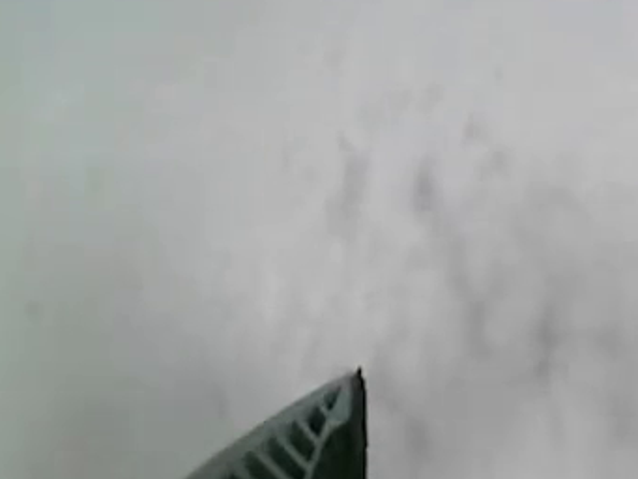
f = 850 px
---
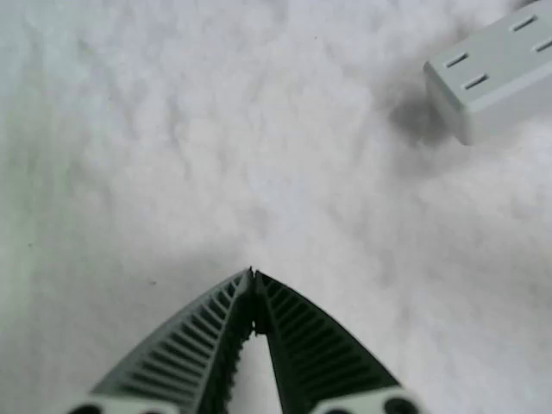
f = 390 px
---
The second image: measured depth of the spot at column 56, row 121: 5.3 inches
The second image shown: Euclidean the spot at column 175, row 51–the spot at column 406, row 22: 3.1 inches
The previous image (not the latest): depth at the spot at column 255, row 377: 7.4 inches
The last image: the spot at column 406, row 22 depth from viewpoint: 5.1 inches
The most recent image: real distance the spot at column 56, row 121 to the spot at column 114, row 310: 2.7 inches
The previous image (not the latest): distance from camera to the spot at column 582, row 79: 7.9 inches
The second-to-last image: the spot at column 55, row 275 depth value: 8.3 inches
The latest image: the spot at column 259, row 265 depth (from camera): 5.0 inches
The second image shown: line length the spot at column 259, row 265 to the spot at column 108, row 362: 2.3 inches
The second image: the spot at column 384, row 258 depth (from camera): 4.9 inches
